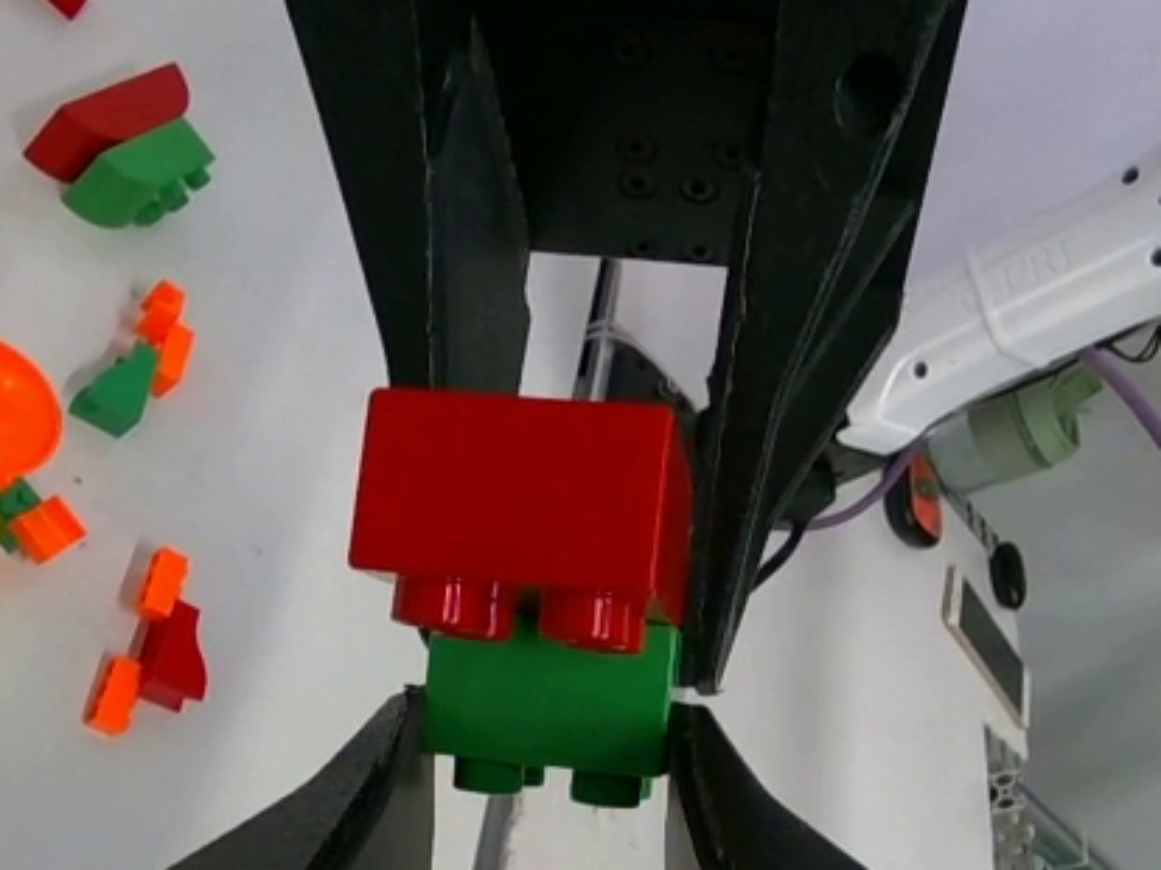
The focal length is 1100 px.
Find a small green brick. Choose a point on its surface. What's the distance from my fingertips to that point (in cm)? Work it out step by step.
Where the fingertips would meet: at (552, 721), depth ≈ 14.9 cm
Small green brick: at (147, 175), depth ≈ 39.5 cm
Ahead = object depth - fingertip depth = 39.5 - 14.9 = 24.6 cm
Right of the fingertips ≈ -15.7 cm
Down from the fingertips ≈ -16.8 cm
Total distance = √(ahead² + right² + down²) = √(24.6² + (-15.7)² + (-16.8)²) = 33.7 cm
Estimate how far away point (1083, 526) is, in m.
1.155
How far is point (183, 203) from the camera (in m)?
0.435
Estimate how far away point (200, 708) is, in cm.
38.3
